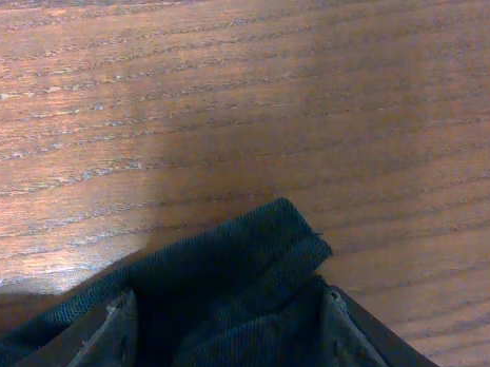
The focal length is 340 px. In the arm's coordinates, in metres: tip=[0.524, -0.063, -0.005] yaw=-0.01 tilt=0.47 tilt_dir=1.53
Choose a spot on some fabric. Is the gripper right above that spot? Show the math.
Fabric: pixel (238, 311)
Going straight down, the gripper lands at: (227, 312)
Gap right in the image ~ 0.004 m
Gap up in the image ~ 0.000 m
Image right, in the arm's axes = (cos(yaw), sin(yaw)) = (cos(-0.01), sin(-0.01)) = (1.000, -0.010)
Image up, in the arm's axes = (-sin(yaw), cos(yaw)) = (0.010, 1.000)
Move = gap right * image right + gap up * image up = 0.004 * (1.000, -0.010) + 0.000 * (0.010, 1.000) = (0.004, 0.000) m
Goal = tip + move = (0.524, -0.063) + (0.004, 0.000) = (0.528, -0.063) m
Distance to move = sqrt(0.004**2 + 0.000**2) = 0.004 m
Lined up (within 0.02 m)? 0.004 < 0.02, so yes
